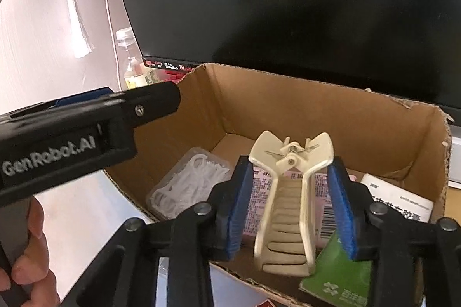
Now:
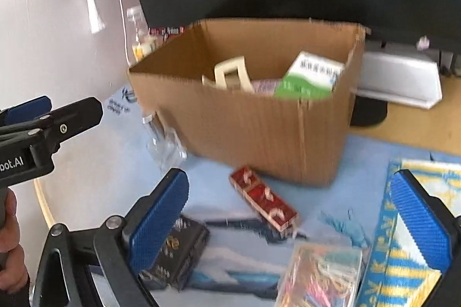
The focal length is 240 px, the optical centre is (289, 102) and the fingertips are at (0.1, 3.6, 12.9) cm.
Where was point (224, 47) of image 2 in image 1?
[240, 103]
